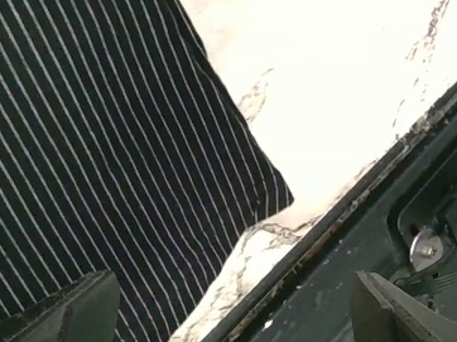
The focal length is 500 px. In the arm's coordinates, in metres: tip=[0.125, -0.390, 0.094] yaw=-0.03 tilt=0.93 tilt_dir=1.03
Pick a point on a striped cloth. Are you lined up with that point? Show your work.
Striped cloth: pixel (47, 133)
Going straight down, the gripper lands at: (140, 250)
Offset right in the image ~ -0.037 m
Offset up in the image ~ 0.048 m
Image right, in the arm's axes = (cos(yaw), sin(yaw)) = (cos(-0.03), sin(-0.03)) = (1.000, -0.030)
Image up, in the arm's axes = (-sin(yaw), cos(yaw)) = (0.030, 1.000)
Move = offset right * image right + offset up * image up = -0.037 * (1.000, -0.030) + 0.048 * (0.030, 1.000) = (-0.036, 0.049) m
Target = tip + move = (0.125, -0.390) + (-0.036, 0.049) = (0.089, -0.341) m
Distance to move = sqrt((-0.036)**2 + 0.049**2) = 0.061 m
Lined up (within 0.02 m)? 0.061 >= 0.02, so no
